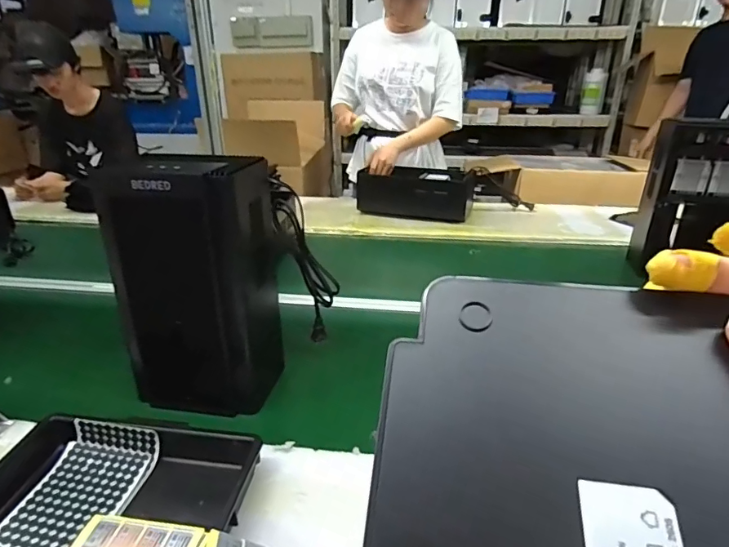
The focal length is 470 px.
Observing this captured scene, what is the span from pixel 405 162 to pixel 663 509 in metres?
1.603

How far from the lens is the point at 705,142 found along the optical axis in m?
1.007

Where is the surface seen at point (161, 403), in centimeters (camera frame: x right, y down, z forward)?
(-30.3, 19.4, 70.0)

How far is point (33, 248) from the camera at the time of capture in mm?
1292

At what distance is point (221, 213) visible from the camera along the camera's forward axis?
573 mm

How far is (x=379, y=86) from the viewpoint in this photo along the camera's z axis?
161.3cm

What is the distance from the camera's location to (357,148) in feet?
5.799

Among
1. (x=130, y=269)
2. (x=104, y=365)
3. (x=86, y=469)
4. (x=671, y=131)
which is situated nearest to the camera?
(x=86, y=469)

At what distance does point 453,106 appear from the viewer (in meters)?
1.610

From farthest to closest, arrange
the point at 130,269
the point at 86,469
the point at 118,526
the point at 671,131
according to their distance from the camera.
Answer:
the point at 671,131 → the point at 130,269 → the point at 86,469 → the point at 118,526

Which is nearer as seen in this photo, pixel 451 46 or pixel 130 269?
pixel 130 269

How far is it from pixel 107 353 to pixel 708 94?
8.997 feet

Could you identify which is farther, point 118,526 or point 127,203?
point 127,203

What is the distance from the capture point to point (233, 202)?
581mm

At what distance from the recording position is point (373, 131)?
1682 millimetres

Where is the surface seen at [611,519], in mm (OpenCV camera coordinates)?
(68, 67, 128)

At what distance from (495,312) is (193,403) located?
0.635 m

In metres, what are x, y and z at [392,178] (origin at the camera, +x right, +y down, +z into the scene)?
(0.090, -0.309, 1.522)

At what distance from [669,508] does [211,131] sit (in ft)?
4.543

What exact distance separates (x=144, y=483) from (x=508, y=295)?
22.01 inches

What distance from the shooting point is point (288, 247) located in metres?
0.774

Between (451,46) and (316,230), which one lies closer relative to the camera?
(316,230)

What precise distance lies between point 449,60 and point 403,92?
193 millimetres
